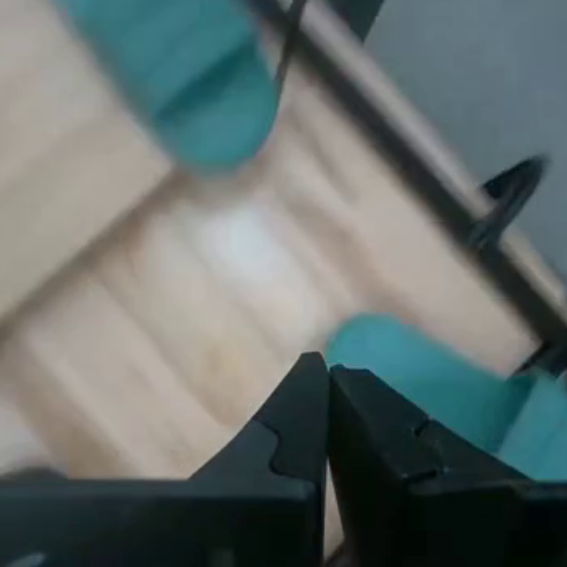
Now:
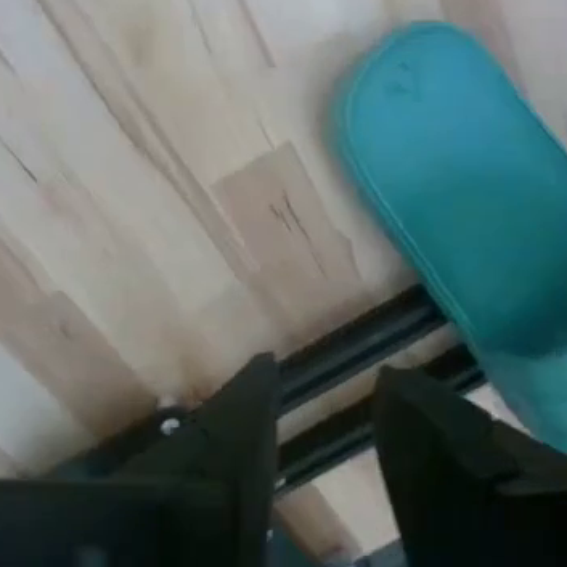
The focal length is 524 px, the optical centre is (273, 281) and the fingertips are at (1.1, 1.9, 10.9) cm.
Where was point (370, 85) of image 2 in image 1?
[341, 340]
